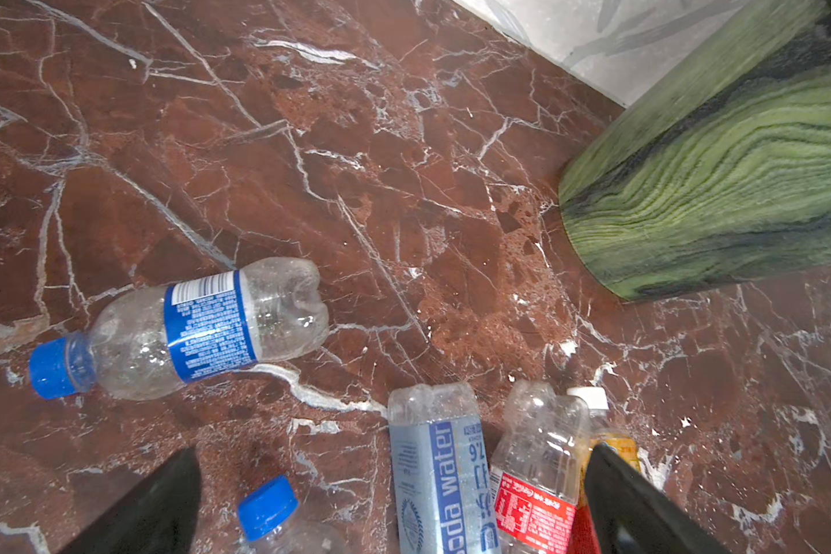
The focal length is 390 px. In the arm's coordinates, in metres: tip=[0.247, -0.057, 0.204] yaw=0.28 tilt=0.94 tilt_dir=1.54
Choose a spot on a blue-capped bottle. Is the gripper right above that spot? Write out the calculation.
Blue-capped bottle: at (173, 335)
Spot straight below the gripper: (276, 450)
Gap right in the picture ≈ -0.068 m
Gap up in the picture ≈ 0.056 m
Picture right, in the arm's axes = (cos(yaw), sin(yaw)) = (cos(0.28), sin(0.28)) = (0.961, 0.276)
Picture up, in the arm's axes = (-sin(yaw), cos(yaw)) = (-0.276, 0.961)
Move = gap right * picture right + gap up * picture up = -0.068 * (0.961, 0.276) + 0.056 * (-0.276, 0.961) = (-0.081, 0.035) m
New position = tip + move = (0.247, -0.057) + (-0.081, 0.035) = (0.166, -0.022) m
Length of the move = sqrt((-0.081)^2 + 0.035^2) = 0.088 m
Lined up (within 0.02 m)? 0.088 >= 0.02, so no
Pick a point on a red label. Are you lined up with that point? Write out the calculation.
Red label: at (534, 515)
Spot straight below the gripper: (276, 450)
Gap right in the picture ≈ 0.161 m
Gap up in the picture ≈ -0.039 m
Picture right, in the arm's axes = (cos(yaw), sin(yaw)) = (cos(0.28), sin(0.28)) = (0.961, 0.276)
Picture up, in the arm's axes = (-sin(yaw), cos(yaw)) = (-0.276, 0.961)
Move = gap right * picture right + gap up * picture up = 0.161 * (0.961, 0.276) + (-0.039) * (-0.276, 0.961) = (0.165, 0.007) m
New position = tip + move = (0.247, -0.057) + (0.165, 0.007) = (0.412, -0.050) m
Length of the move = sqrt(0.165^2 + 0.007^2) = 0.165 m
Lined up (within 0.02 m)? 0.165 >= 0.02, so no
